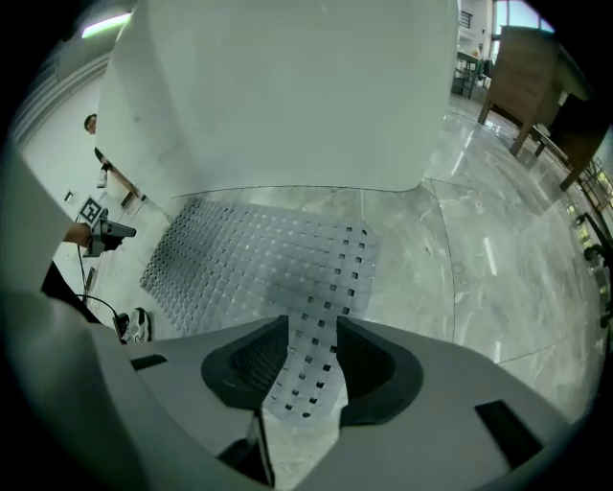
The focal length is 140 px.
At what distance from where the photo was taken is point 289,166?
12.78 inches

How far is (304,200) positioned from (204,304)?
33.6 cm

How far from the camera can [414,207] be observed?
0.899 ft

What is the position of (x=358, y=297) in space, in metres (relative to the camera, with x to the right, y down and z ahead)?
(0.076, 0.083, 0.216)

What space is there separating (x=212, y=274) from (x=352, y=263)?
312 mm

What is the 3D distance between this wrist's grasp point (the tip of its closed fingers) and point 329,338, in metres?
0.130

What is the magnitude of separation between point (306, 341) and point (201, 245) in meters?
0.364

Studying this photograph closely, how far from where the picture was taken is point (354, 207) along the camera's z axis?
305 millimetres

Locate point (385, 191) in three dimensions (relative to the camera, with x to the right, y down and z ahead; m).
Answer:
(0.179, -0.131, 0.311)

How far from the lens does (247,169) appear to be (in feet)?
1.186

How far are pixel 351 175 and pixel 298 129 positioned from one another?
0.153 metres

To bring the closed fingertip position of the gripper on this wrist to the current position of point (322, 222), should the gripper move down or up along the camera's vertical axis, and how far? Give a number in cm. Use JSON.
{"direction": "up", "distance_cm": 10.4}

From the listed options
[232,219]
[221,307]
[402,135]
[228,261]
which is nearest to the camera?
[402,135]

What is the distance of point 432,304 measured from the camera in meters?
0.185

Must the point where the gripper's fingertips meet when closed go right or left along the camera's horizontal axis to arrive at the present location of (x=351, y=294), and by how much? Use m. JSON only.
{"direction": "right", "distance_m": 0.075}

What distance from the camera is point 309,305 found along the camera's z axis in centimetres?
22.6

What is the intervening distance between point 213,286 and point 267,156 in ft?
1.091

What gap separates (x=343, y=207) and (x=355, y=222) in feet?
0.164

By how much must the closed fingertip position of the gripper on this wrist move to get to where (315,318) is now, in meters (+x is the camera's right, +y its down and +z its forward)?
(0.014, 0.063, 0.108)

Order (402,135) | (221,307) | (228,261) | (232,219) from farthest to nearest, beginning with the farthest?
(232,219) → (228,261) → (221,307) → (402,135)

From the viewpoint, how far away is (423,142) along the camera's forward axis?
18.7cm

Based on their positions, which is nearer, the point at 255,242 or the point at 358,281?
the point at 358,281

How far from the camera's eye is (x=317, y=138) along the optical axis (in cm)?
24.8

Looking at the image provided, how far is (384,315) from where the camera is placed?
198 mm

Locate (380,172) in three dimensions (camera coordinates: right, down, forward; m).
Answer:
(0.151, -0.160, 0.273)

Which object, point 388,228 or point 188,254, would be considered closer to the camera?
point 388,228
